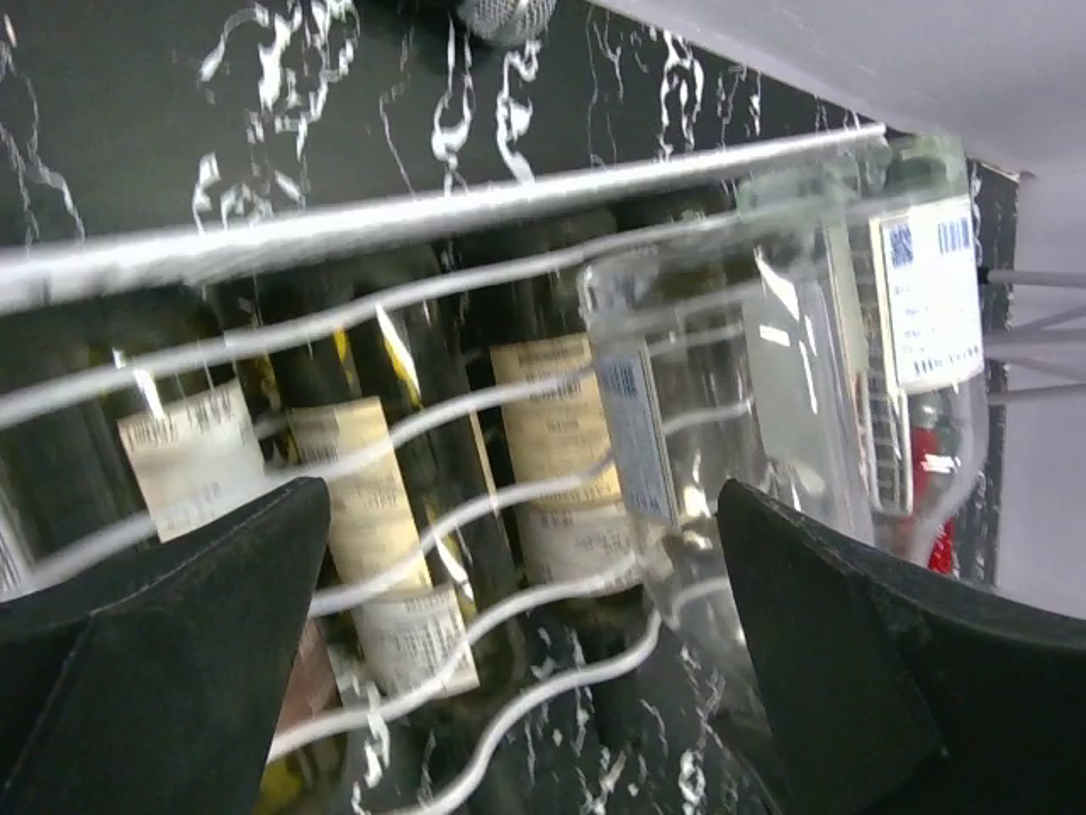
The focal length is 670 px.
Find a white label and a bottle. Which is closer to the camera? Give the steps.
White label: at (194, 450), depth: about 20.3 cm
Bottle: at (357, 381), depth: about 24.3 cm
Depths: 20.3 < 24.3
Answer: white label
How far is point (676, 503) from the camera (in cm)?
23.7
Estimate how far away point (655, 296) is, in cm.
22.0
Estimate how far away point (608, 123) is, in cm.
39.7
